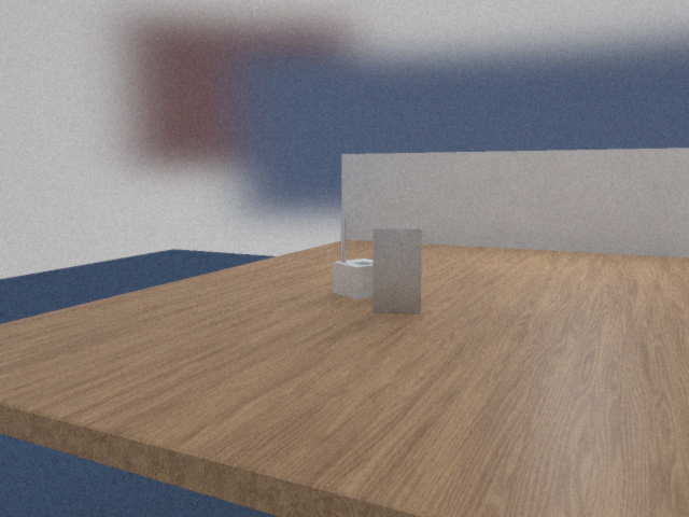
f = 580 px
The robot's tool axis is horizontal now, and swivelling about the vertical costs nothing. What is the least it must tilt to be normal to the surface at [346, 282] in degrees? 0
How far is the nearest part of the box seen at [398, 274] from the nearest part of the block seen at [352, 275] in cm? 7
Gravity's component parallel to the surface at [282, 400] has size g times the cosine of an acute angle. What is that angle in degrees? 90
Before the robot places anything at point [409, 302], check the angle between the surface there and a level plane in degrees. 90
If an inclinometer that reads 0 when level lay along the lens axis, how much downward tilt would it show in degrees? 9
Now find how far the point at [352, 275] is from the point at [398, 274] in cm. 11
